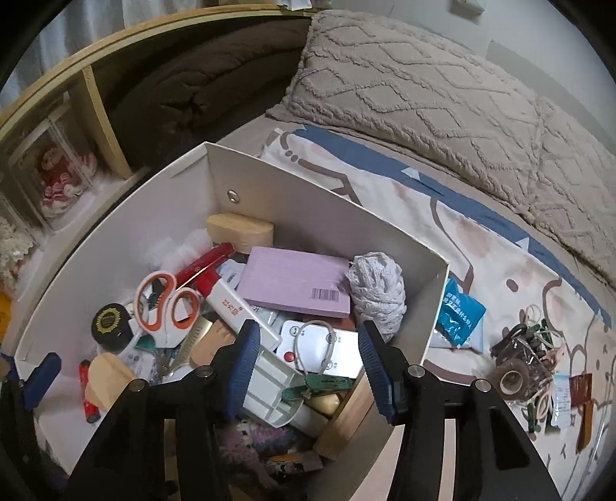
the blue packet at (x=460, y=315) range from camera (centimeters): 22.8
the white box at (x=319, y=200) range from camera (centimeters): 19.6
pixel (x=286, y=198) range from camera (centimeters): 21.6
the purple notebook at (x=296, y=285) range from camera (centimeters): 19.9
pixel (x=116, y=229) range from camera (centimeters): 16.1
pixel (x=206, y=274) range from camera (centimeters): 18.2
